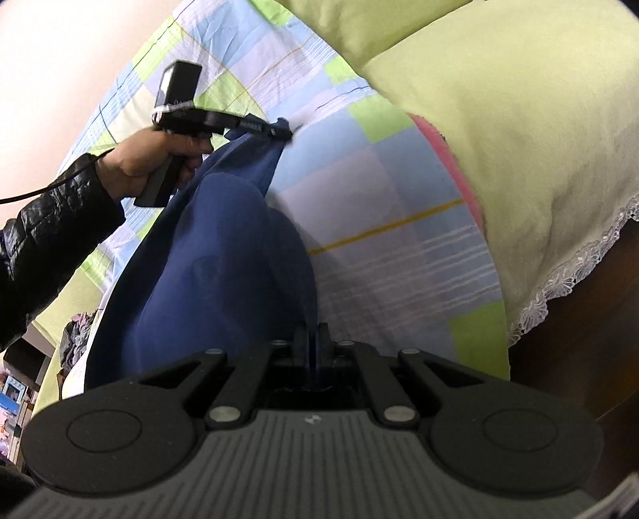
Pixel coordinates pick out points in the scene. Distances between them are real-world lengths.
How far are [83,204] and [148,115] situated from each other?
493mm

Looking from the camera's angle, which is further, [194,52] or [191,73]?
[194,52]

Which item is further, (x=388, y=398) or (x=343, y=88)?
(x=343, y=88)

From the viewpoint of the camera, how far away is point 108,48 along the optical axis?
0.621 m

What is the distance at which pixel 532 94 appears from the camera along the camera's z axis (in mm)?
196

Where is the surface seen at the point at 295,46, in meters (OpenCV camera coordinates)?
(-0.031, -0.437, 0.499)

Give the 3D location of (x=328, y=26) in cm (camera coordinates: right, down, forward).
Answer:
(4.0, -51.7, 51.5)

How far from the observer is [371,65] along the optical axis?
1.761 feet

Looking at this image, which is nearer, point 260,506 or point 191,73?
point 260,506

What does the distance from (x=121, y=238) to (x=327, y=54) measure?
0.747 metres

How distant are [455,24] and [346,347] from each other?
2.157ft

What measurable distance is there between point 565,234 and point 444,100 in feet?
0.648

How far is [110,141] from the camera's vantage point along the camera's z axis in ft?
2.019

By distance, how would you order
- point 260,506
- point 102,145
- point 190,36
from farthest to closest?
point 102,145, point 190,36, point 260,506

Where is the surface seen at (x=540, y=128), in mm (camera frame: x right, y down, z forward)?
(195, -110, 177)

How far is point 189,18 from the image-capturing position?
1.532 ft

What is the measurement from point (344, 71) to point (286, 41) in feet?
0.522

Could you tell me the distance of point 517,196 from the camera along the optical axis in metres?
0.184

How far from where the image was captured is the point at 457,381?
6.9 cm

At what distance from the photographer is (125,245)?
0.773m

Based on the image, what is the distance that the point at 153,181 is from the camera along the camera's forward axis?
0.980 ft

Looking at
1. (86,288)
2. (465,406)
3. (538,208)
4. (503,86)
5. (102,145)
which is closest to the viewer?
(465,406)

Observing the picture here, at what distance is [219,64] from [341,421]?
69.9cm
